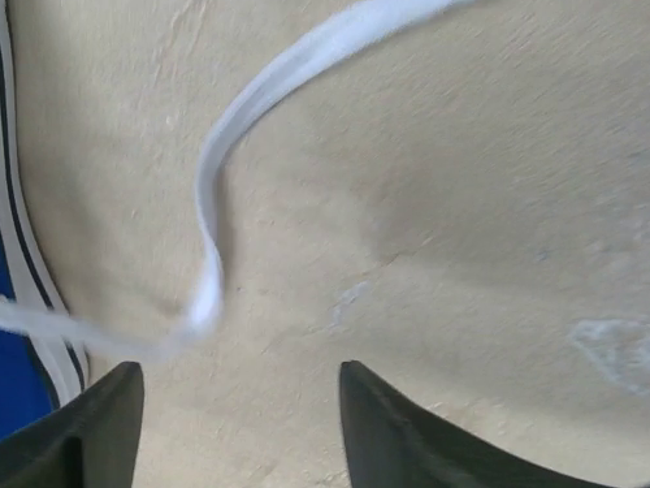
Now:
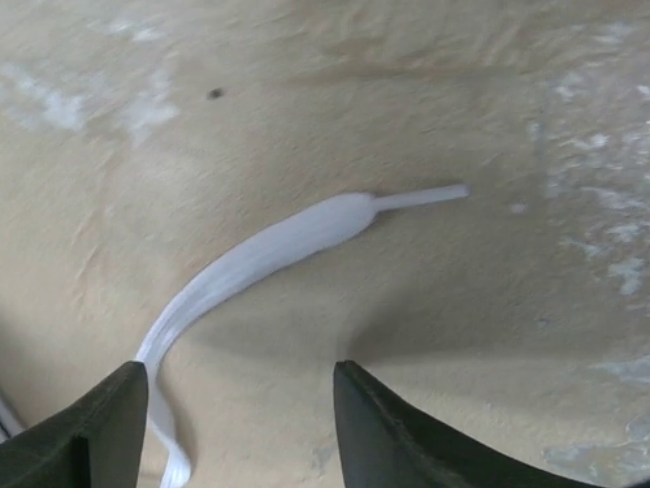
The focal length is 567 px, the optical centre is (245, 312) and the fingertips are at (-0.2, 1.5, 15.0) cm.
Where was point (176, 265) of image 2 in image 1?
[287, 21]
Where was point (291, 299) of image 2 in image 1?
[393, 86]
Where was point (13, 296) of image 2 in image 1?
[89, 30]
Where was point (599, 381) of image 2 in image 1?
out of view
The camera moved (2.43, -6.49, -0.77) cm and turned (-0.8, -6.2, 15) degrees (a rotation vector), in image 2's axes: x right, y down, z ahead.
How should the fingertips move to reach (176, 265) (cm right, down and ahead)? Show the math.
Same point in image 1: (287, 21)
Lens distortion: small
Corrected for the turn = (287, 21) rotated by (0.8, 6.2, -15) degrees = (270, 0)
Parallax in y = 0 - 265 = -265 px
Pixels from centre = 0 - 312 = -312 px
Depth = (focal length · move down - pixels from centre · move ahead) / parallax = (567 · (-6.49) - (-312) · (-0.77)) / (-265) = (-3679.83 - 240.24) / (-265) = -3920.07 / (-265) = 14.8 cm
Right of the camera = (x - centre x) · depth / focal length = (176 - 245) · 14.8 / 567 = -1.8 cm
Down from the camera = (y - centre y) · depth / focal length = (265 - 312) · 14.8 / 567 = -1.2 cm
From the fingertips = (right, down, depth) - fingertips = (-1.8, -1.2, 14.8) - (-0.2, 1.5, 15.0) = (-1.6, -2.7, -0.2) cm
Between the fingers? no
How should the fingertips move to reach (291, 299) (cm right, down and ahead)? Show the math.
Same point in image 1: (393, 86)
Lens distortion: small
Corrected for the turn = (393, 86) rotated by (0.8, 6.2, -15) degrees = (393, 30)
Parallax in y = 30 - 299 = -269 px
Pixels from centre = 30 - 312 = -282 px
Depth = (focal length · move down - pixels from centre · move ahead) / parallax = (567 · (-6.49) - (-282) · (-0.77)) / (-269) = (-3679.83 - 217.14) / (-269) = -3896.97 / (-269) = 14.5 cm
Right of the camera = (x - centre x) · depth / focal length = (291 - 245) · 14.5 / 567 = 1.2 cm
Down from the camera = (y - centre y) · depth / focal length = (299 - 312) · 14.5 / 567 = -0.3 cm
From the fingertips = (right, down, depth) - fingertips = (1.2, -0.3, 14.5) - (-0.2, 1.5, 15.0) = (1.4, -1.8, -0.5) cm
Between the fingers? maybe
